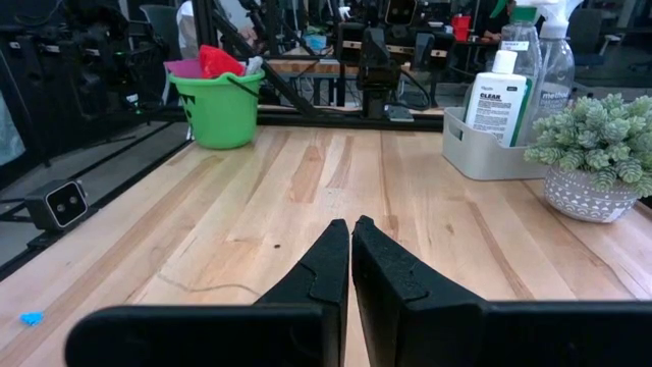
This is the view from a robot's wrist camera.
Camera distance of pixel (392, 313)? 63mm
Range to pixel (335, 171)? 539mm
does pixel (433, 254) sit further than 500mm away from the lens no
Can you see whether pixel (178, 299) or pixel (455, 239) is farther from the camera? pixel (455, 239)
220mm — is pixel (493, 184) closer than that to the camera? no
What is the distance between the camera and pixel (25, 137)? 2416mm
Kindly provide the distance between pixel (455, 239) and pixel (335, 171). 222mm
